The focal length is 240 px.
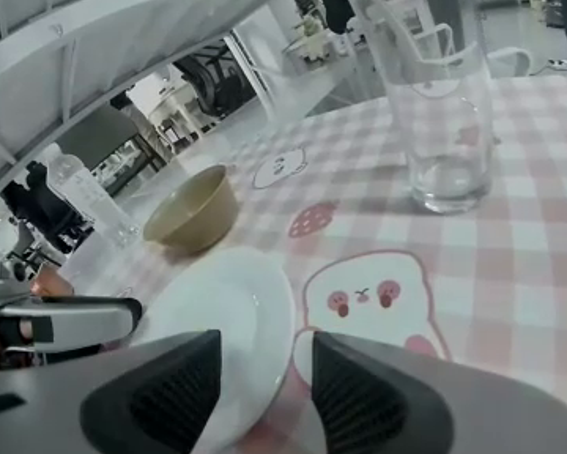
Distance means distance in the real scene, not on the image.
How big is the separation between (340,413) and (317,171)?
0.698ft

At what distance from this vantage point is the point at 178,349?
3.13 inches

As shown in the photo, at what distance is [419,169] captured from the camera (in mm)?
131

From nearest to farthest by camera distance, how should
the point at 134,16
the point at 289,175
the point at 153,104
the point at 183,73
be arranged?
1. the point at 289,175
2. the point at 134,16
3. the point at 183,73
4. the point at 153,104

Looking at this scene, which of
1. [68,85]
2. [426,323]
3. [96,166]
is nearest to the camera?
[426,323]

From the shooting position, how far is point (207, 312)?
176 mm

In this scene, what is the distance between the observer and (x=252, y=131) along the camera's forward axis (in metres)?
0.620

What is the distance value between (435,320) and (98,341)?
220mm

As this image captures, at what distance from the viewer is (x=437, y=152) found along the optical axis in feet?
0.368

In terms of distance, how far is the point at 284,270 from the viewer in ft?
0.563

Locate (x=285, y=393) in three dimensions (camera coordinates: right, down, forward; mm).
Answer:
(2, 86, 109)

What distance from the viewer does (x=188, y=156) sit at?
0.792 m

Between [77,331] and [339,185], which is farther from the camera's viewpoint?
[339,185]

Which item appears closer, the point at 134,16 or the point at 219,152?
the point at 134,16

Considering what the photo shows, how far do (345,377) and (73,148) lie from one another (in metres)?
1.140

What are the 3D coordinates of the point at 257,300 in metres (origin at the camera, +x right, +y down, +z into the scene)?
(-0.018, 0.052, 0.163)

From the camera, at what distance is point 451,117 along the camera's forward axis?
95 mm

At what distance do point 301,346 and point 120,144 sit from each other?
109.6 centimetres

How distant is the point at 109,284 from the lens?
31.0cm

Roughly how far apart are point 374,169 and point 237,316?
167 millimetres

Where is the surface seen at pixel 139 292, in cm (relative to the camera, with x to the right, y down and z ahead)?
(-17.1, 8.0, 25.1)

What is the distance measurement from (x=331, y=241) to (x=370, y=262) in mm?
36

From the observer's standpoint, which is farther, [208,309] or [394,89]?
[208,309]
